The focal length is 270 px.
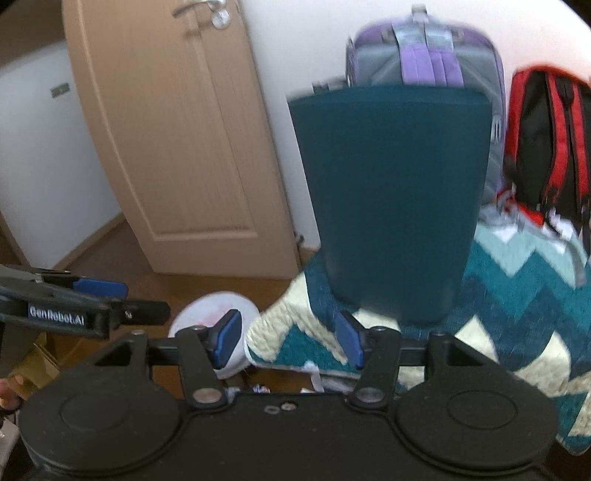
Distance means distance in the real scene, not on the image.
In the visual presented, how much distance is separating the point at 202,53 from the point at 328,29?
1.185ft

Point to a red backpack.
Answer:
(547, 141)

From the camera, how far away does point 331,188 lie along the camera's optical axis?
0.898ft

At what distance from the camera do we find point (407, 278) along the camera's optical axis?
29.0 cm

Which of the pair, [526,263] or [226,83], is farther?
[226,83]

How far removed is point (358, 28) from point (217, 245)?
0.908 m

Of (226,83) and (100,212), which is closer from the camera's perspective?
(226,83)

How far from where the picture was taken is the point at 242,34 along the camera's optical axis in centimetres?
57.0

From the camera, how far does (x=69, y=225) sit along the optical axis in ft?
5.780

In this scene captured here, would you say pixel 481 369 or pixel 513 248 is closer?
pixel 481 369

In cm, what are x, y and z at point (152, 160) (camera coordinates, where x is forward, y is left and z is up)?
(88.3, 51.4, 33.9)

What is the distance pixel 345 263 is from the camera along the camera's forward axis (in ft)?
1.103

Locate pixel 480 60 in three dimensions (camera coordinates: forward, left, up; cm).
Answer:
(30.1, -32.7, 33.1)

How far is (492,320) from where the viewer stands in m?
0.308

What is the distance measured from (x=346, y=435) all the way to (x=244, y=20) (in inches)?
36.35

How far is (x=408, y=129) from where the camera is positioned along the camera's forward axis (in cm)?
18.8

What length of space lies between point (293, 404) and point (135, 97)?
1037mm

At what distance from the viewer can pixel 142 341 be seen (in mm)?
79

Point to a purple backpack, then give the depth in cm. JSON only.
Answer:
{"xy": [429, 63], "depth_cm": 34.1}
